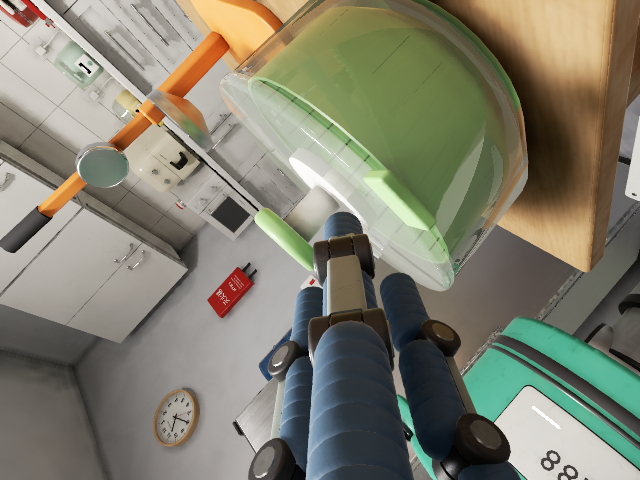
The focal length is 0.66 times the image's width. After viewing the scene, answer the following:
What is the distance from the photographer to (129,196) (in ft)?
8.805

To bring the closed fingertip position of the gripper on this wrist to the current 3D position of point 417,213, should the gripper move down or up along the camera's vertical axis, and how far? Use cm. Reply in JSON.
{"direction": "up", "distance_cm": 3.4}

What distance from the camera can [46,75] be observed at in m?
2.117

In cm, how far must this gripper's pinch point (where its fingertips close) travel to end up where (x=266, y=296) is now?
242.6

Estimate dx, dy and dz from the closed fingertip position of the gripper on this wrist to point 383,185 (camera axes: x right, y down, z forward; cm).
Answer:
(1.9, -4.7, 4.1)

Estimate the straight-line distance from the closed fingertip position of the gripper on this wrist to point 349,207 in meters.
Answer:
0.160

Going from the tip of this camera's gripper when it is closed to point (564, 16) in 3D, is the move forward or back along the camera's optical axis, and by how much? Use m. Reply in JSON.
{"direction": "forward", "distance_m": 0.042}

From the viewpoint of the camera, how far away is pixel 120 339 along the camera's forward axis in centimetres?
279.7

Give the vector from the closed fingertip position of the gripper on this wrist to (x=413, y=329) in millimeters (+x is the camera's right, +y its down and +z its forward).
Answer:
(20, 12, -21)

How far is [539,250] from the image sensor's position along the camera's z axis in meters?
1.333

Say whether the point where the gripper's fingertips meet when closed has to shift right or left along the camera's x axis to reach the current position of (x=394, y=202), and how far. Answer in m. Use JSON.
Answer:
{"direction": "right", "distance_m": 0.026}

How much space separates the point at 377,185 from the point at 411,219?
0.087 feet

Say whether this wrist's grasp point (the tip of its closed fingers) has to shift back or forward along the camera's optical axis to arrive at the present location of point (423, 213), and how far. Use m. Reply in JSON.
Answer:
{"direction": "forward", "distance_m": 0.047}

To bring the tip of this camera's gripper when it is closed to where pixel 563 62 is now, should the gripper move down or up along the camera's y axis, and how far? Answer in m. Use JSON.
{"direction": "up", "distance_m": 0.120}

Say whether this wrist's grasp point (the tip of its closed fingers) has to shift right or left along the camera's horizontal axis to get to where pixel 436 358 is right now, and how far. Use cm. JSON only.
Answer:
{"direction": "right", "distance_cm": 2.4}

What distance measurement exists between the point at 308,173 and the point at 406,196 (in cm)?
13.6

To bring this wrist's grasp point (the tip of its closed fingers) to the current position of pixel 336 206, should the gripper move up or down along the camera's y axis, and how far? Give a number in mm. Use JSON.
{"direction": "up", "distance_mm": 47}

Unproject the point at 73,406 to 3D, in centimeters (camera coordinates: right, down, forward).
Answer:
(-158.8, 107.3, 274.7)

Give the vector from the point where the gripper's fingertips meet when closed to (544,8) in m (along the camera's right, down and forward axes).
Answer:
(0.103, -0.140, 0.047)
